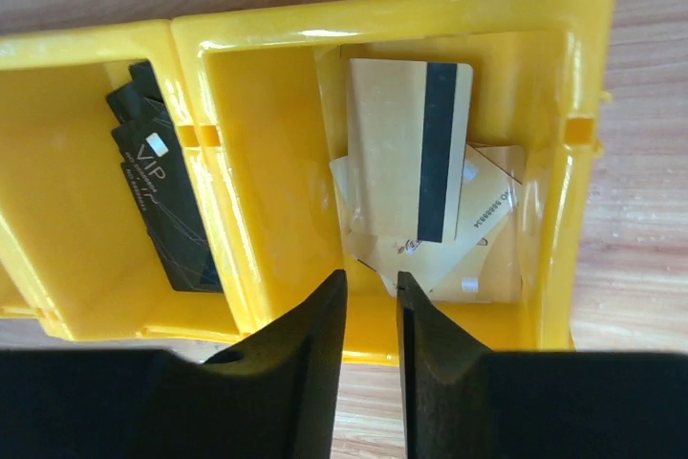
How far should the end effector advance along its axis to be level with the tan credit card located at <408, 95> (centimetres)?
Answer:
7.5 centimetres.
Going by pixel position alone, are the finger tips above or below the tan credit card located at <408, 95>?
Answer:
The finger tips appear below the tan credit card located at <408, 95> in the picture.
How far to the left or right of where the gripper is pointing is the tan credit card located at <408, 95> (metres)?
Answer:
0.014 metres to the right, approximately.
